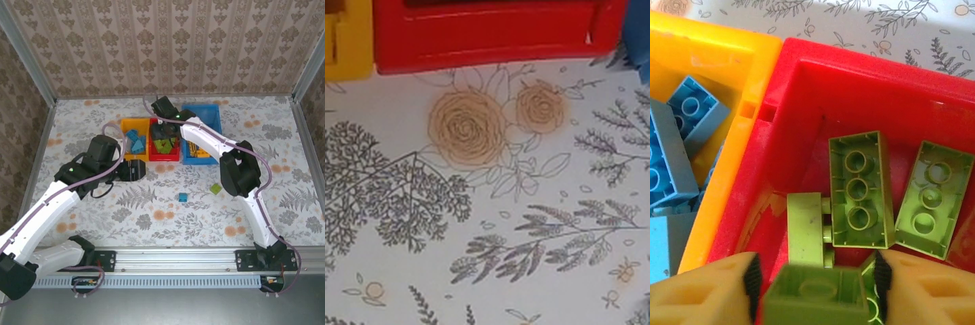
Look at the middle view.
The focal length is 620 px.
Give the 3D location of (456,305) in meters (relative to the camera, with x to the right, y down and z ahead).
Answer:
(-0.014, 0.067, 0.288)

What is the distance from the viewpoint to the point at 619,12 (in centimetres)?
30.2

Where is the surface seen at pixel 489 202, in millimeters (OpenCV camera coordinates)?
(2, 20, 306)

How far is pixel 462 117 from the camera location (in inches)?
12.35

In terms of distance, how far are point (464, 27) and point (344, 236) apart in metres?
0.11

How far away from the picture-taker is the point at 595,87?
0.34 m

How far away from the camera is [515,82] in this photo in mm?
327

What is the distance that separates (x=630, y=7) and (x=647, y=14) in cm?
1.7

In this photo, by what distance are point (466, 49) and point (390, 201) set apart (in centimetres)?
7.8

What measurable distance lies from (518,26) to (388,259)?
12.2cm

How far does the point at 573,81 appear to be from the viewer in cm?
33.8

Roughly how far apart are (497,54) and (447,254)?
9.7 cm

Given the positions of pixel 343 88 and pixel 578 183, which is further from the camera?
pixel 578 183

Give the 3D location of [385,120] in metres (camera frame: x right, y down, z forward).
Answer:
(-0.047, -0.019, 0.302)

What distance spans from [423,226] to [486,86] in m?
0.08

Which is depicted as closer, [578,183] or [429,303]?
[429,303]

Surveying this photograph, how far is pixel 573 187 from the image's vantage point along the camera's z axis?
32.2cm

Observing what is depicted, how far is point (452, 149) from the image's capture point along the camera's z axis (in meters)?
0.31

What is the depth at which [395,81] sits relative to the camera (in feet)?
1.01

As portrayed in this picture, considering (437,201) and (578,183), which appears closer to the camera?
(437,201)

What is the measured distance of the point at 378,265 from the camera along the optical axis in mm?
282
